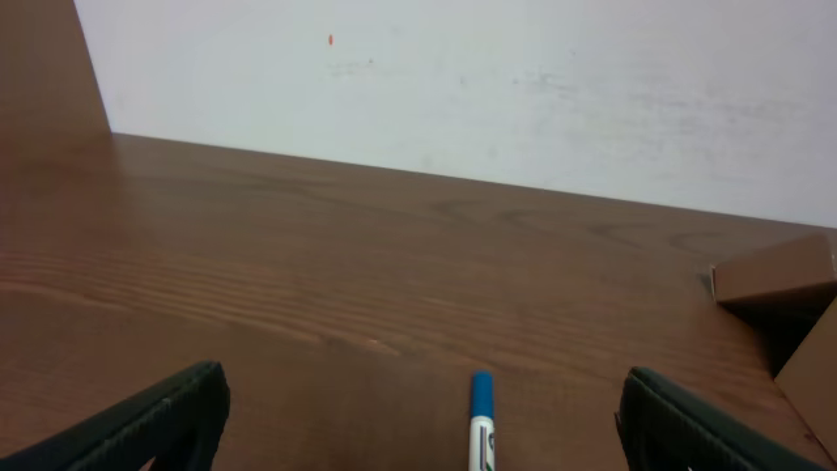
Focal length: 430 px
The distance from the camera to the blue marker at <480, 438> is 25 centimeters.
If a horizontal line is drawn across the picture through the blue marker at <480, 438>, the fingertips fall above it.
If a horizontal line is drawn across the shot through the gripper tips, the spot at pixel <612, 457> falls below it.
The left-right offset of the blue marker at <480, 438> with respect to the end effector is 4 centimeters to the right.
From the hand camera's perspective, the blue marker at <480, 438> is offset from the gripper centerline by 15 centimeters down.
